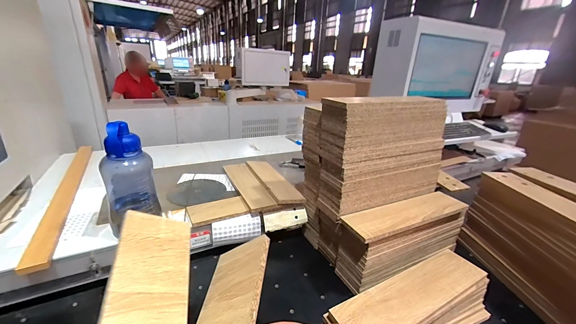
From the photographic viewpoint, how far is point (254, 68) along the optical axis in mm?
2745

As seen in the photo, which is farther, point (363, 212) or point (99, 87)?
point (99, 87)

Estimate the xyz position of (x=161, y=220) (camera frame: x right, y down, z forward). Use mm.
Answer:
(-185, 85, 366)

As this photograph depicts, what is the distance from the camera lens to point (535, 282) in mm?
574

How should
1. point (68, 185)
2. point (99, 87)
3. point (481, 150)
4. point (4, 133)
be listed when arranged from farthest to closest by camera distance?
point (99, 87) → point (481, 150) → point (68, 185) → point (4, 133)

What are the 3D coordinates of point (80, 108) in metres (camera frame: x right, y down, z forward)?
(-1.386, -0.356, 1.674)

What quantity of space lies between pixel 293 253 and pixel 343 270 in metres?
0.158

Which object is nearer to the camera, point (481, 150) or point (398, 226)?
point (398, 226)

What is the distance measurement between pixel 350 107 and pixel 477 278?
46.4cm

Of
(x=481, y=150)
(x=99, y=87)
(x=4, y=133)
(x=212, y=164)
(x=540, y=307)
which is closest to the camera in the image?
(x=540, y=307)

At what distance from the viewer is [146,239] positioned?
0.336 m

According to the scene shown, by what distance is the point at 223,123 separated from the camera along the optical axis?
2420 mm

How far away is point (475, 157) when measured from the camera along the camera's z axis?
1.265 m

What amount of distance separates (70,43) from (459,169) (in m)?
2.362

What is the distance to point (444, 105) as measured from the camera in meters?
0.675

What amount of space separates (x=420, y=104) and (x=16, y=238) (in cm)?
101.3

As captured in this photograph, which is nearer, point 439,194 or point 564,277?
point 564,277

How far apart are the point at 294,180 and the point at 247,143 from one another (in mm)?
450

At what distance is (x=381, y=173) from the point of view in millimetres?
631

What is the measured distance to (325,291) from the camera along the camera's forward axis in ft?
2.024

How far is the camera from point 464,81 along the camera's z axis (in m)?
1.142

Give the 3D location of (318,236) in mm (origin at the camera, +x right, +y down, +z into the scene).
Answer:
(89, 215, 727)

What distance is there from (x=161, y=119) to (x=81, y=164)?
140.5cm
